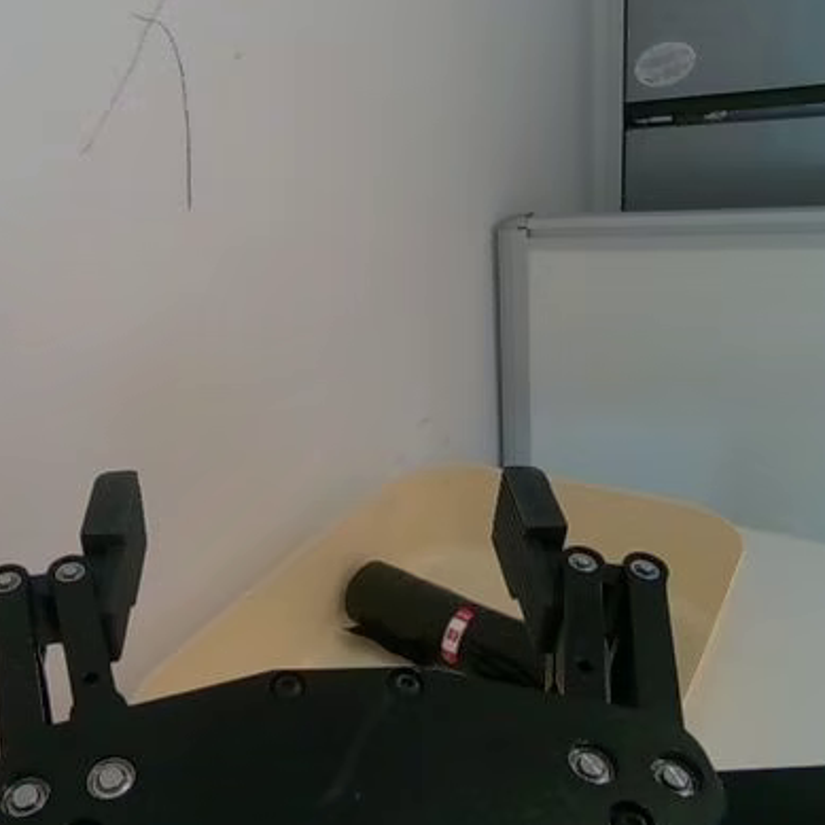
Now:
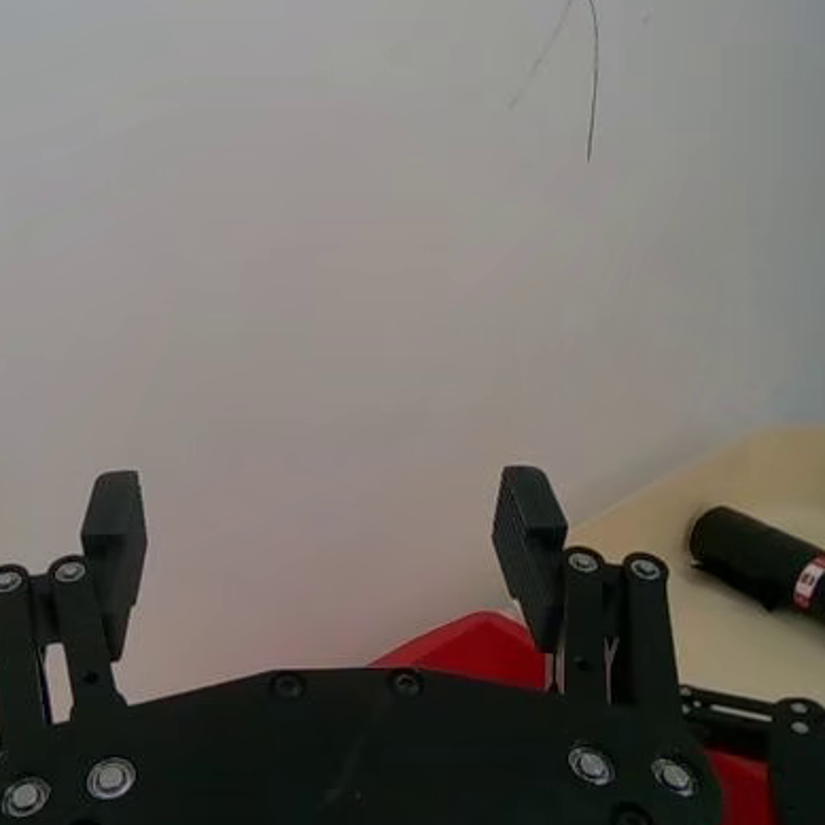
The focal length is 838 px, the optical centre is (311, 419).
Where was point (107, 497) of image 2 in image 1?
on the gripper
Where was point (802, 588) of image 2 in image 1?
[449, 645]
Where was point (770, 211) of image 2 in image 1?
[396, 254]
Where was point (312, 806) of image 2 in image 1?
on the gripper
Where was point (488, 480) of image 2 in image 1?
hidden
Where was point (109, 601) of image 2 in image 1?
on the gripper
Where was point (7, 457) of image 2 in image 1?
out of view
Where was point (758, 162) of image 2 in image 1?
[378, 206]
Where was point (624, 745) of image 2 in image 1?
on the gripper
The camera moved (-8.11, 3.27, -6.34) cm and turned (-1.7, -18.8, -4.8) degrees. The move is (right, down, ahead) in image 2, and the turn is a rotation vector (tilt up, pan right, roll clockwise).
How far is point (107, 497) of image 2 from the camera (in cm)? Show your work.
In image 1: it moves with the camera, so can't triangulate
Depth ≈ 17.2 cm
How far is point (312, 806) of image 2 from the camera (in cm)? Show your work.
In image 1: it moves with the camera, so can't triangulate
Depth ≈ 10.2 cm
